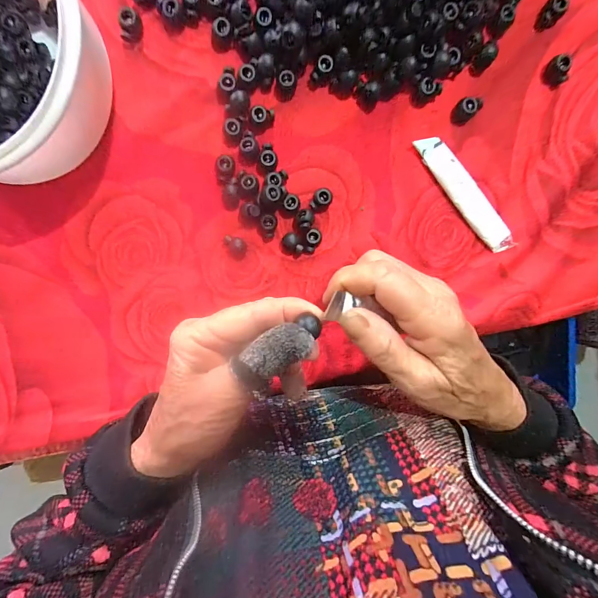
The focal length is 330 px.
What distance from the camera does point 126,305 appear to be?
26.8 centimetres

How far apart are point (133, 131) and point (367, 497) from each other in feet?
0.975

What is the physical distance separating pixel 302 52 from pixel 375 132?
0.257ft

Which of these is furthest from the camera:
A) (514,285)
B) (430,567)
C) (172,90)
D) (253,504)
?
(514,285)

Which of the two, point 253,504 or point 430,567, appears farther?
point 253,504

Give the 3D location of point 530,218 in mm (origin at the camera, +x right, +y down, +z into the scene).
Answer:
(189, -65, 275)

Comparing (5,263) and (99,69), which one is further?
(5,263)

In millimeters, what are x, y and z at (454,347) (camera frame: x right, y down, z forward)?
(79, 25, 169)

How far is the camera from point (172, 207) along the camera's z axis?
0.264m

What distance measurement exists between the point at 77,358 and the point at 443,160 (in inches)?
13.35

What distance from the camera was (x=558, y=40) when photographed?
264 mm

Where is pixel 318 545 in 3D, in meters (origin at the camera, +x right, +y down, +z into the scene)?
(0.009, 0.124, 0.158)

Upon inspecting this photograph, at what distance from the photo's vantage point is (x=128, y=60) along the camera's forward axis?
0.813ft

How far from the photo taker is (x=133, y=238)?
0.869 feet

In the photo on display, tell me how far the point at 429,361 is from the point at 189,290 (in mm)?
192

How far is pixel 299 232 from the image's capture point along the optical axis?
0.860 feet

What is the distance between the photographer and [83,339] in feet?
0.881

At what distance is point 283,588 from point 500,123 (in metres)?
0.341

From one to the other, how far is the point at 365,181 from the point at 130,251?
20.2 centimetres

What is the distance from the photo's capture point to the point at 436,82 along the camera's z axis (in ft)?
0.830

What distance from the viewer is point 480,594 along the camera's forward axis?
132 millimetres

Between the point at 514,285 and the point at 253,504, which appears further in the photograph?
the point at 514,285

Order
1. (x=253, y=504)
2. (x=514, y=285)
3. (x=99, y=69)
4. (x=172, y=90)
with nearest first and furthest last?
(x=253, y=504)
(x=99, y=69)
(x=172, y=90)
(x=514, y=285)
